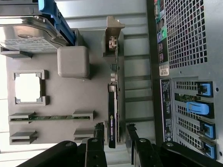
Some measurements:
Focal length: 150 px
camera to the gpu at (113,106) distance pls 20.8 cm
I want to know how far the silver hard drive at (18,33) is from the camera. 15.9 cm
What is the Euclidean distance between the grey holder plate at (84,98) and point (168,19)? 19.1 cm
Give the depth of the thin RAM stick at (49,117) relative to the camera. 26.5 cm
